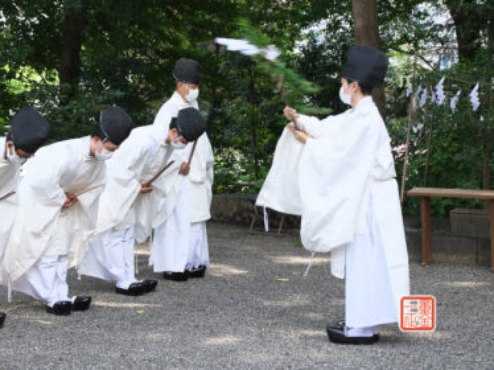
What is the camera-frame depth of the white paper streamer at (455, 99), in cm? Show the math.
Edge pixels: (458, 90), (452, 112)
Actual span across the view ≈ 30.5 cm
Span in the image = √((458 - 452)² + (112 - 90)²) = 23 px
Focal length ≈ 790 px
Distance = focal length × actual span / span in the image = 790 × 30.5 / 23 = 1047.6 cm
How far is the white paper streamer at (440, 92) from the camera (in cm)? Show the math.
Edge pixels: (441, 77), (442, 104)
Actual span across the view ≈ 35.2 cm
Span in the image = √((442 - 441)² + (104 - 77)²) = 27 px
Distance = focal length × actual span / span in the image = 790 × 35.2 / 27 = 1029.9 cm
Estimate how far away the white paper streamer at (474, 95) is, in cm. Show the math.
Edge pixels: (475, 84), (476, 110)
Actual span across the view ≈ 32.0 cm
Span in the image = √((476 - 475)² + (110 - 84)²) = 26 px
Distance = focal length × actual span / span in the image = 790 × 32.0 / 26 = 972.3 cm
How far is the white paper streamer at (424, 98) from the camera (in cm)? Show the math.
Edge pixels: (427, 88), (420, 107)
Actual span across the view ≈ 28.4 cm
Span in the image = √((427 - 420)² + (107 - 88)²) = 20 px
Distance = focal length × actual span / span in the image = 790 × 28.4 / 20 = 1121.8 cm
